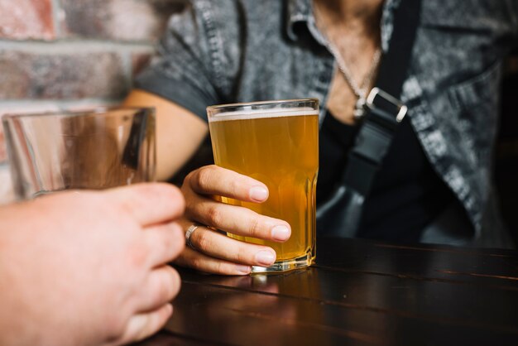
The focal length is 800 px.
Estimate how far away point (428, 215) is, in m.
1.002
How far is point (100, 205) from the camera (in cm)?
45.2
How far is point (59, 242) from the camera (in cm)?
44.0
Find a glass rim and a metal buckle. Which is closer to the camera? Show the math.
Glass rim: pixel (261, 103), depth ≈ 58.6 cm
Metal buckle: pixel (389, 100), depth ≈ 89.9 cm
Comparison: 58.6 < 89.9
Answer: glass rim
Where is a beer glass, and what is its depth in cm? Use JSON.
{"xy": [275, 165], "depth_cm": 59.8}
